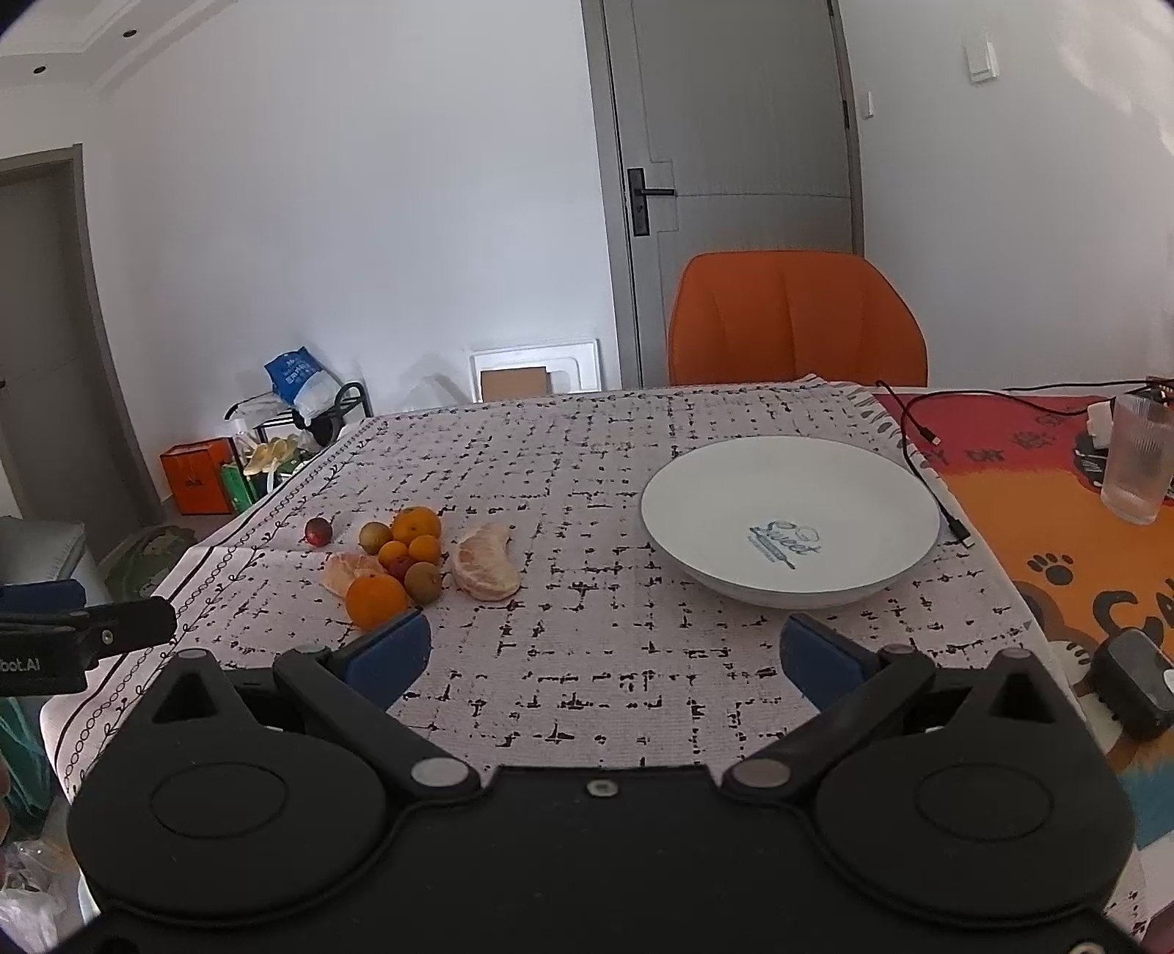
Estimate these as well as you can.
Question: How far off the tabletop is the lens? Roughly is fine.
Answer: approximately 221 millimeters

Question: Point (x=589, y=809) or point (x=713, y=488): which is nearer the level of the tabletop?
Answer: point (x=713, y=488)

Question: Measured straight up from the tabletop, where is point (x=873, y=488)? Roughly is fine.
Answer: approximately 25 millimeters

